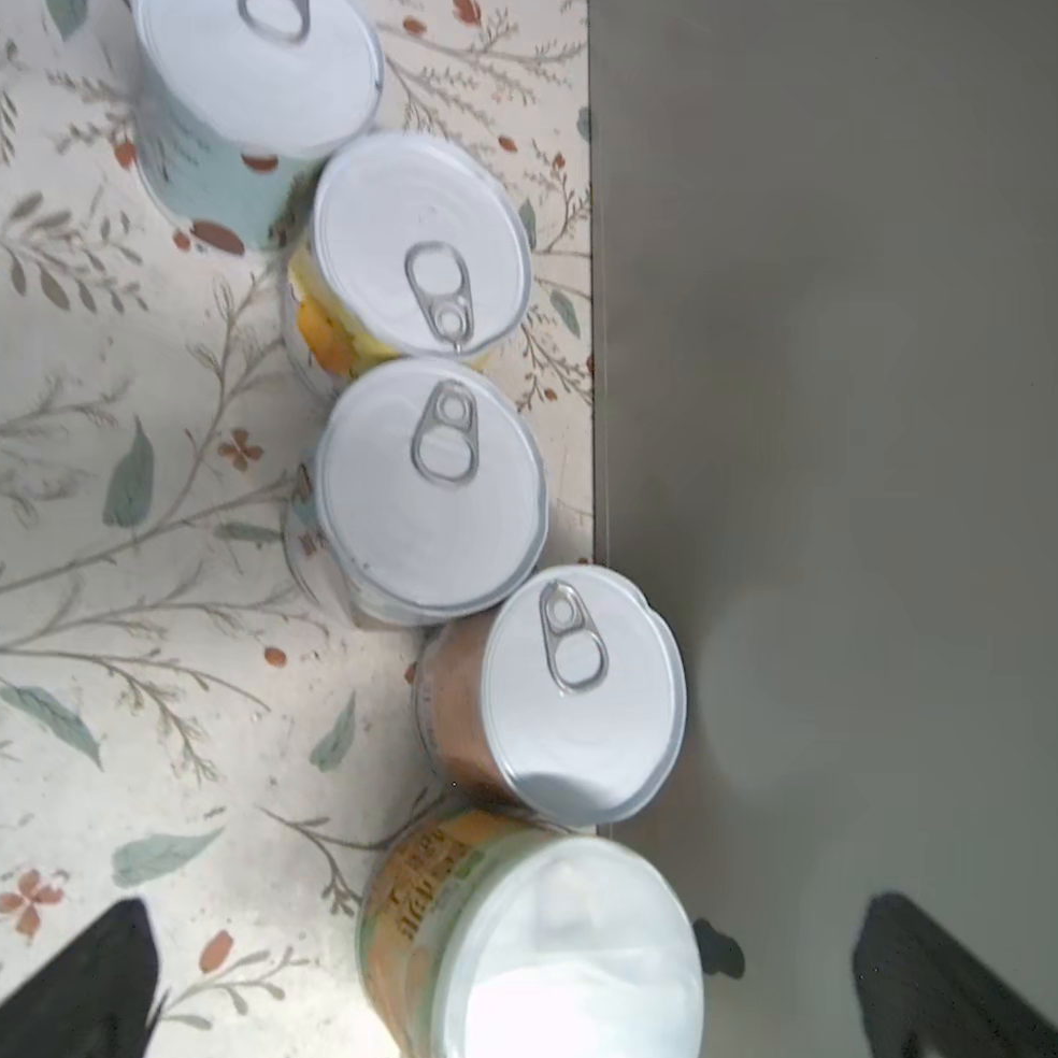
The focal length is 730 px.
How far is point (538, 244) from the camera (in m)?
0.332
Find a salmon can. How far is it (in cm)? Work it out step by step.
Position in the image: (258, 42)
Endpoints: (140, 87), (382, 82)
Apparent size = √((382 - 140)² + (87 - 82)²) = 242 px
Physical size ≈ 7.3 cm
Distance = focal length × physical size / apparent size = 730 × 7.3 / 242 = 22.0 cm
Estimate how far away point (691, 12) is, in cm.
29.2
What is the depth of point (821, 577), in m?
0.206
